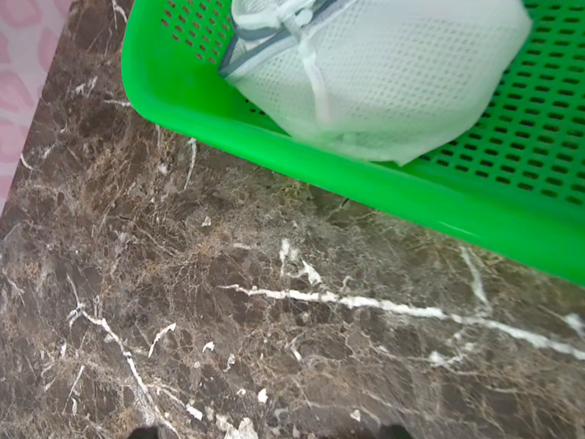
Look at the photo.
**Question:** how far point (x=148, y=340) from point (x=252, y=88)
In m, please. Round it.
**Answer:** 0.23

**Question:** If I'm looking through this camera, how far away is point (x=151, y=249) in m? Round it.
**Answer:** 0.36

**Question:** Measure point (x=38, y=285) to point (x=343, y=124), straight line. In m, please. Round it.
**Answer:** 0.41

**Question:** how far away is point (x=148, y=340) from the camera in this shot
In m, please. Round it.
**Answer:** 0.34

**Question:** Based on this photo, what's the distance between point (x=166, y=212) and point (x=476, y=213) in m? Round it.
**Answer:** 0.29

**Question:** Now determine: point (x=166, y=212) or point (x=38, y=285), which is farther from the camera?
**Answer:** point (x=38, y=285)

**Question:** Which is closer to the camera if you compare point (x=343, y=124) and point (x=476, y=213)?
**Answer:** point (x=476, y=213)

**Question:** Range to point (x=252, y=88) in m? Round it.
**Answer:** 0.29

